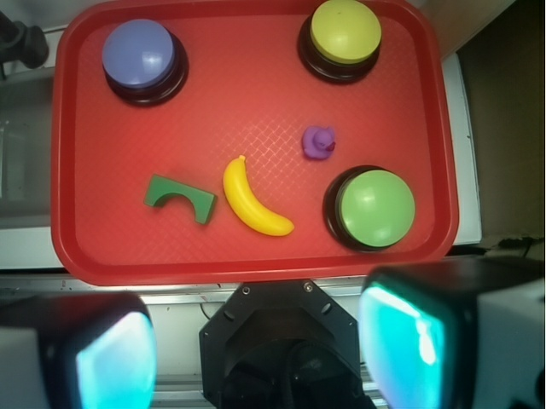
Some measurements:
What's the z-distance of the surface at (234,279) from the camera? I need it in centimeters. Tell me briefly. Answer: Measured from the camera, the surface at (234,279) is 27.0cm away.
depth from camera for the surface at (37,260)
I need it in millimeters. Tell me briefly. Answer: The surface at (37,260) sits 282mm from the camera.
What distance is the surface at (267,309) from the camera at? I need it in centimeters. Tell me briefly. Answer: Along the camera's viewing axis, the surface at (267,309) is 26.2cm out.
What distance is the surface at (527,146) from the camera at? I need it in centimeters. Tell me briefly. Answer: Looking through the camera, the surface at (527,146) is about 23.9cm away.
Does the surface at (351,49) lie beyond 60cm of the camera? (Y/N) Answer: N
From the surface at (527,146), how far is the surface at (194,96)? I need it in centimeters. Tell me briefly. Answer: From the surface at (527,146) to the surface at (194,96) it is 32.9cm.
